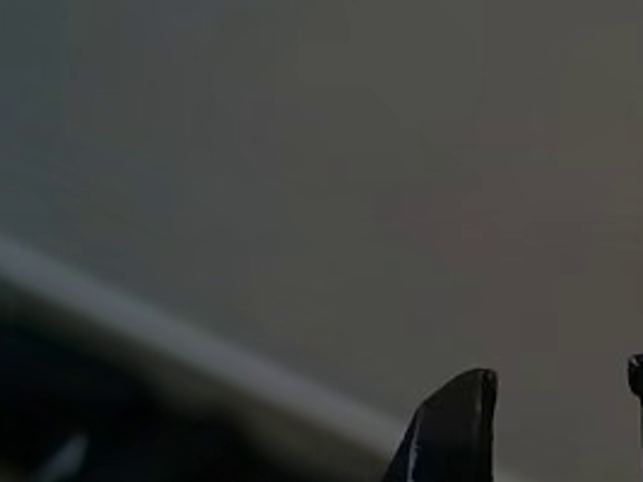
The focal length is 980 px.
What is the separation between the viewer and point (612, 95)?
1.756ft

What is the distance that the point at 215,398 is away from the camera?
0.917 meters

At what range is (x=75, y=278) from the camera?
0.952 m

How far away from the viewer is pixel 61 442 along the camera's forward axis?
93.1 centimetres

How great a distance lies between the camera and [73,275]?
0.954 m

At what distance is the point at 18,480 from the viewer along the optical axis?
35.61 inches

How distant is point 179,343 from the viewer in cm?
91.1

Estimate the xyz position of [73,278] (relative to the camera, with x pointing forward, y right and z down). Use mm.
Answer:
(954, -225, 34)

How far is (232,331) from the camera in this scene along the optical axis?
2.872ft

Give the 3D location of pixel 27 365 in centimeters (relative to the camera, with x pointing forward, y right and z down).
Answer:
(96.7, -26.8, 11.4)

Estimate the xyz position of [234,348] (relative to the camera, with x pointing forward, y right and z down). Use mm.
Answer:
(887, -74, 94)

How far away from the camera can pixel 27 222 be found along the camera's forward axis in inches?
37.23
